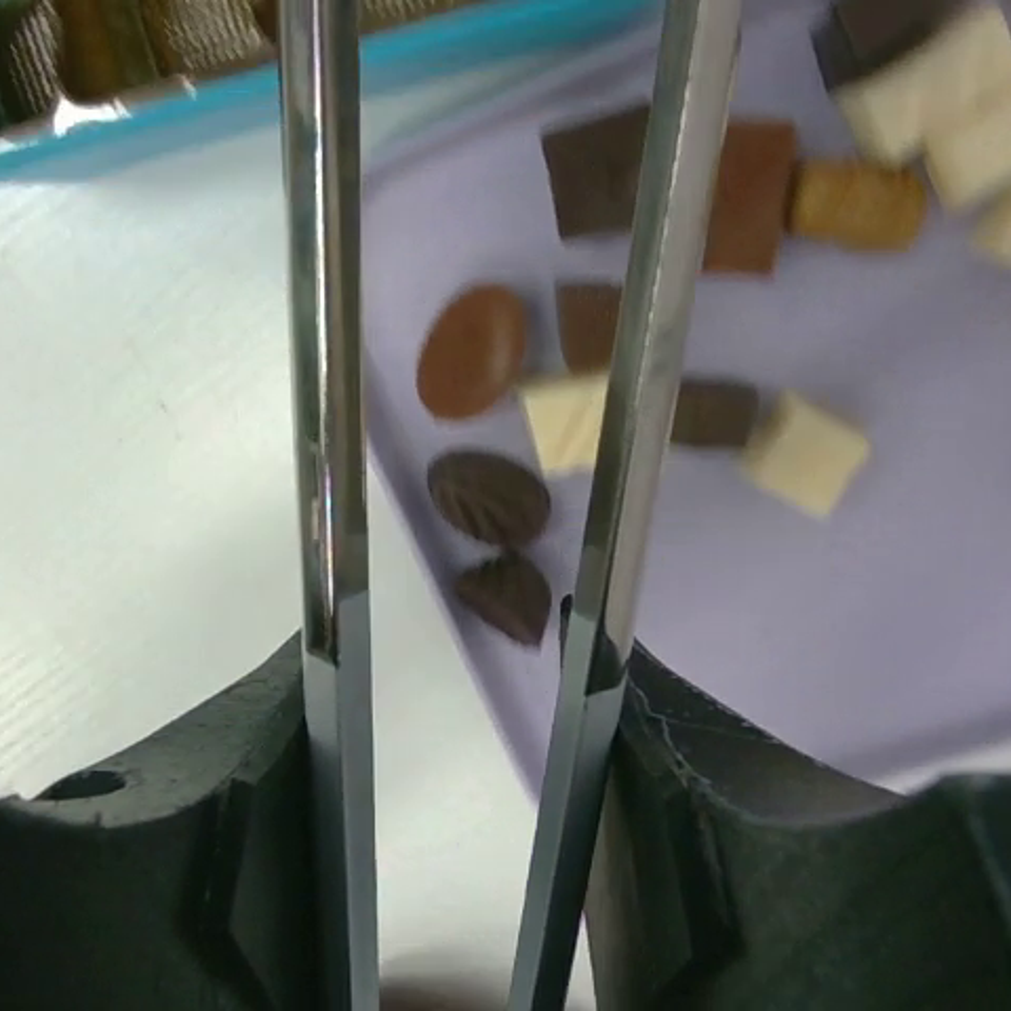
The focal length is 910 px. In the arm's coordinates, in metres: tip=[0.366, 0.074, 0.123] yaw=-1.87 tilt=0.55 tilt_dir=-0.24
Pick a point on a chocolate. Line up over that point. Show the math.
Chocolate: at (491, 496)
Spot straight below the gripper: (479, 437)
Error right in the picture ≈ 0.003 m
Error up in the picture ≈ -0.013 m
Picture right, in the arm's axes = (cos(yaw), sin(yaw)) = (cos(-1.87), sin(-1.87)) = (-0.295, -0.956)
Picture up, in the arm's axes = (-sin(yaw), cos(yaw)) = (0.956, -0.295)
Move = error right × picture right + error up × picture up = 0.003 × (-0.295, -0.956) + (-0.013) × (0.956, -0.295) = (-0.013, 0.001) m
Goal = tip + move = (0.366, 0.074) + (-0.013, 0.001) = (0.353, 0.075) m
Distance to move = √((-0.013)² + 0.001²) = 0.013 m
Lined up before moving (within 0.02 m)? 0.013 < 0.02, so yes
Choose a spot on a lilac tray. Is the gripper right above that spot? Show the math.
Lilac tray: at (925, 626)
Spot straight below the gripper: (479, 437)
Error right in the picture ≈ 0.131 m
Error up in the picture ≈ -0.056 m
Picture right, in the arm's axes = (cos(yaw), sin(yaw)) = (cos(-1.87), sin(-1.87)) = (-0.295, -0.956)
Picture up, in the arm's axes = (-sin(yaw), cos(yaw)) = (0.956, -0.295)
Move = error right × picture right + error up × picture up = 0.131 × (-0.295, -0.956) + (-0.056) × (0.956, -0.295) = (-0.092, -0.109) m
Goal = tip + move = (0.366, 0.074) + (-0.092, -0.109) = (0.274, -0.035) m
Distance to move = √((-0.092)² + (-0.109)²) = 0.143 m
Lined up (within 0.02 m)? 0.143 ≥ 0.02, so no
